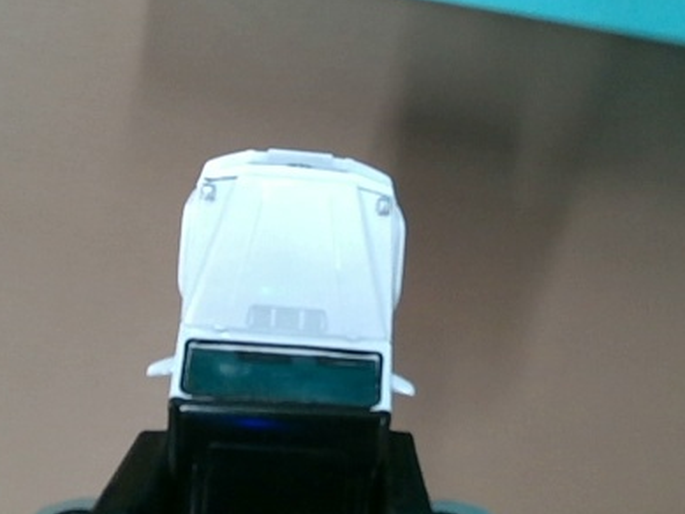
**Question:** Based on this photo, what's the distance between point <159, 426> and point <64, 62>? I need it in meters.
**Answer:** Looks like 0.168 meters.

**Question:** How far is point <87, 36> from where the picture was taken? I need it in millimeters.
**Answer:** I'd say 291 millimeters.

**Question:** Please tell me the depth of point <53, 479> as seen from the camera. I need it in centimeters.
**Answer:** Maybe 31.9 centimeters.

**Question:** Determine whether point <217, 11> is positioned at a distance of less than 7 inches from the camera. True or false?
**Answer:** false

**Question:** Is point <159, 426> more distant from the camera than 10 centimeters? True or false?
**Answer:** true

